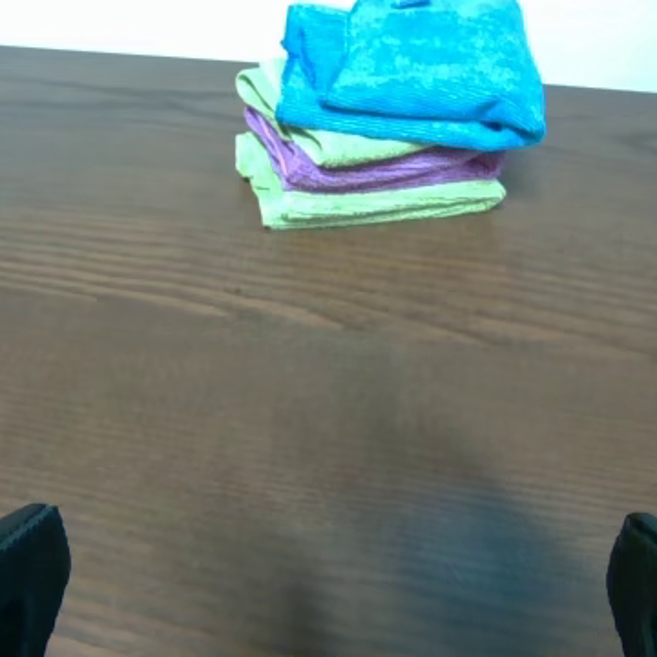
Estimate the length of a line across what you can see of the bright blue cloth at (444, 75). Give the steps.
Real size ≈ 14.4 cm
Endpoints: (283, 75), (537, 75)
Size in the image = 537 - 283 = 254 px
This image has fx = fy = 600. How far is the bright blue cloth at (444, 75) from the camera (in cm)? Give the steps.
Depth = focal length × real size / size in the image = 600 × 14.4 / 254 = 34.0 cm
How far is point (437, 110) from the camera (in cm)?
32.6
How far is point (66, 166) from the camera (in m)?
0.429
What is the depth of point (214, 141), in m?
0.460
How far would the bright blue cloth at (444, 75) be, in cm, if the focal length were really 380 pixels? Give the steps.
Depth = focal length × real size / size in the image = 380 × 14.4 / 254 = 21.5 cm
